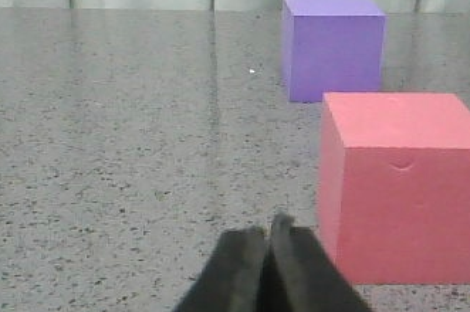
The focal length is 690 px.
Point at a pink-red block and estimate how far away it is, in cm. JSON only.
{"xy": [411, 165], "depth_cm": 25.8}
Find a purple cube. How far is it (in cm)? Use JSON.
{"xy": [331, 31], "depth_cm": 45.4}
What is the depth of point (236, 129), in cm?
42.2
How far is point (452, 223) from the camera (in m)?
0.268
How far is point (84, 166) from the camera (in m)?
0.370
